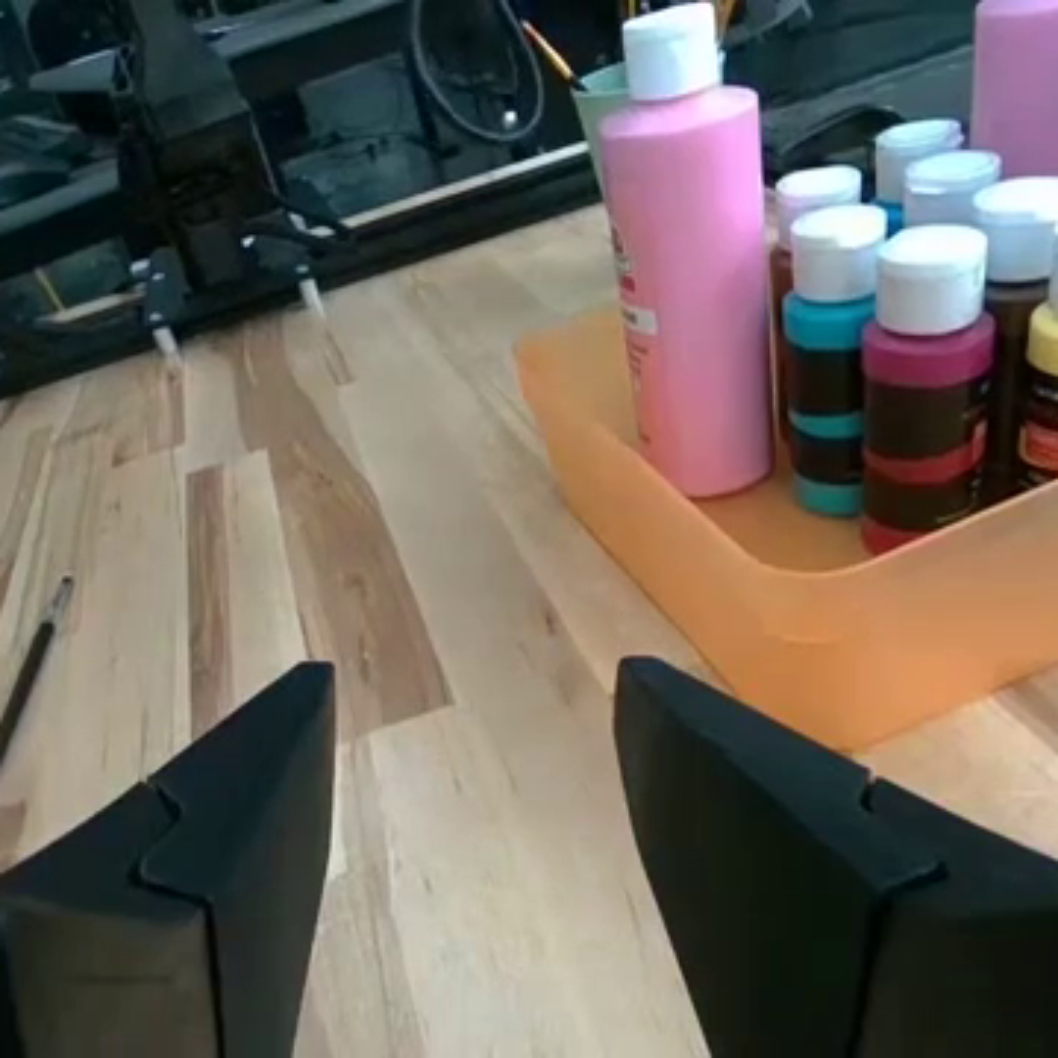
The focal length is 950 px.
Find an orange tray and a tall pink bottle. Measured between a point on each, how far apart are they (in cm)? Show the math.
Orange tray: pixel (856, 642), depth ≈ 22.4 cm
Tall pink bottle: pixel (686, 204), depth ≈ 29.7 cm
Gap in the image plane ≈ 13.0 cm
Depth gap = 29.7 − 22.4 = 7.3 cm
Straight-line distance = √(gap in the image plane² + depth gap²) = √(13.0² + 7.3²) = 14.9 cm
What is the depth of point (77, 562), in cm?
44.6
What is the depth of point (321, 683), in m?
0.096
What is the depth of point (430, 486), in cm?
41.9
